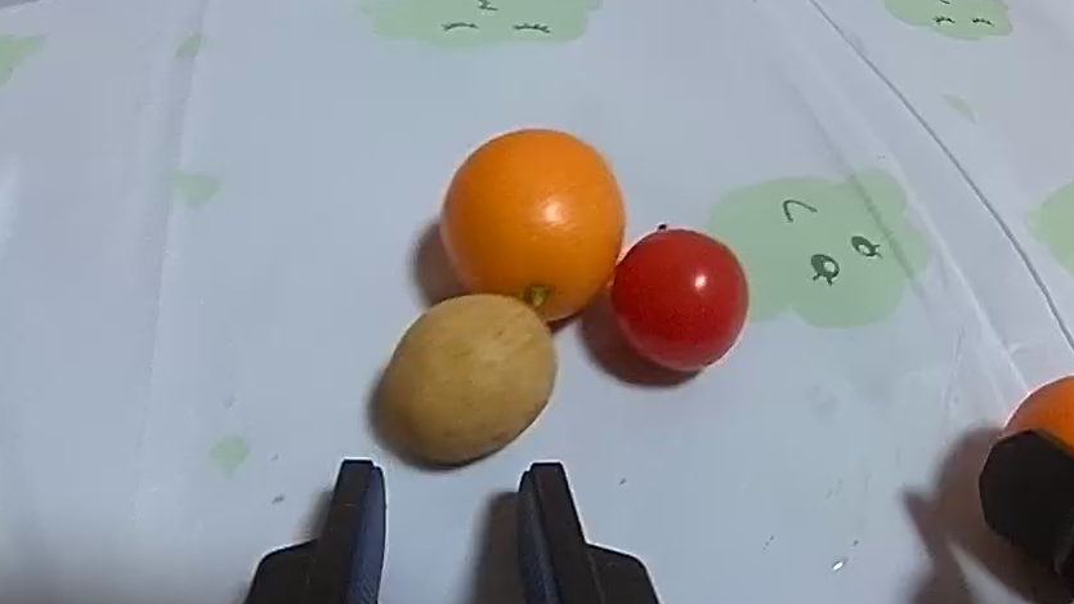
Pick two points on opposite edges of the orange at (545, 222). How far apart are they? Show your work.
Physical size ~ 3.3 cm
Edge pixels: (449, 186), (619, 250)
Apparent size = sqrt((619 - 449)**2 + (250 - 186)**2) = 182 px
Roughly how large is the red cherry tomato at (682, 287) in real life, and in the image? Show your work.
Physical size ~ 2.5 cm
Edge pixels: (657, 363), (700, 234)
Apparent size = sqrt((700 - 657)**2 + (363 - 234)**2) = 136 px
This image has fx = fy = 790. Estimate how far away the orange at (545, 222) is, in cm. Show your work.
Depth = focal length * physical size / apparent size = 790 * 3.3 / 182 = 14.3 cm
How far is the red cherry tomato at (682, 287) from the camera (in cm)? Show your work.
Depth = focal length * physical size / apparent size = 790 * 2.5 / 136 = 14.5 cm
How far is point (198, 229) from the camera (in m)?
0.17
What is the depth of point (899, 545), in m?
0.12
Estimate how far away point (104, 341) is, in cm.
15.4
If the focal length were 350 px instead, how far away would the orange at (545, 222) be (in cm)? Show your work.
Depth = focal length * physical size / apparent size = 350 * 3.3 / 182 = 6.3 cm
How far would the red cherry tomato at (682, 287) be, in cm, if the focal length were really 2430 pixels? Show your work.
Depth = focal length * physical size / apparent size = 2430 * 2.5 / 136 = 44.7 cm
